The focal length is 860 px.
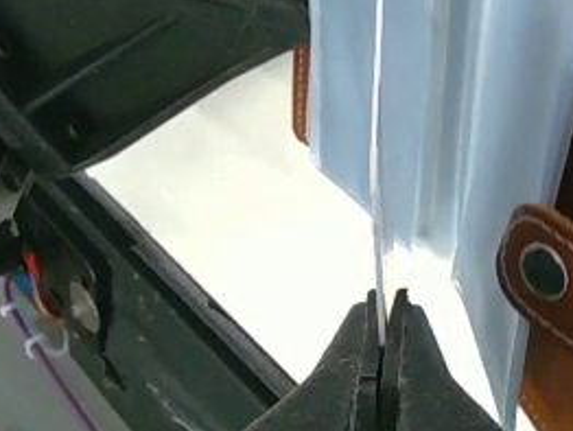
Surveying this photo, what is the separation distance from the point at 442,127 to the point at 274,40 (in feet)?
0.215

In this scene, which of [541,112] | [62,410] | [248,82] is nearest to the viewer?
[541,112]

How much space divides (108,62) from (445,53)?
100 mm

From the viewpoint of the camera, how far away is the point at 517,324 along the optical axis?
0.536 feet

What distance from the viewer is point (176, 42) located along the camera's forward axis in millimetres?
239

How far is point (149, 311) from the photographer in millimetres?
439

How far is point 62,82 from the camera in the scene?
243mm

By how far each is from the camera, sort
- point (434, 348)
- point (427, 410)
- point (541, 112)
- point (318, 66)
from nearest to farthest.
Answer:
point (427, 410) → point (434, 348) → point (541, 112) → point (318, 66)

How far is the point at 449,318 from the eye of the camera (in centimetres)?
22.5

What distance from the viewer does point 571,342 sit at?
0.466ft

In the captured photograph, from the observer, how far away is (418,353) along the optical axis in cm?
11.5

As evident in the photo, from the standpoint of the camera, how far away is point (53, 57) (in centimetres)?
24.1

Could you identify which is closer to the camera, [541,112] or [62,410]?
[541,112]

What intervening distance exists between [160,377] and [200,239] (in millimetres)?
119

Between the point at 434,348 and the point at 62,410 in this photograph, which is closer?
the point at 434,348

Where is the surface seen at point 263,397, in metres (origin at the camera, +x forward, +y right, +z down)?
(0.376, -0.009, 0.078)

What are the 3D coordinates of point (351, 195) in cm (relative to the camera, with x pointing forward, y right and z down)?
(24.7, 1.9, -0.6)

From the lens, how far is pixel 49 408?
641mm

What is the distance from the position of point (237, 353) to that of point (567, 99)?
0.262 meters

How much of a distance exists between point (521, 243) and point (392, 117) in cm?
7.2

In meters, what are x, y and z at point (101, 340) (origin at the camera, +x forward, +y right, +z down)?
(0.491, -0.099, 0.068)

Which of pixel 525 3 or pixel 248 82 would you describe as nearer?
pixel 525 3

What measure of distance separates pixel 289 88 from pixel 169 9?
0.056 meters
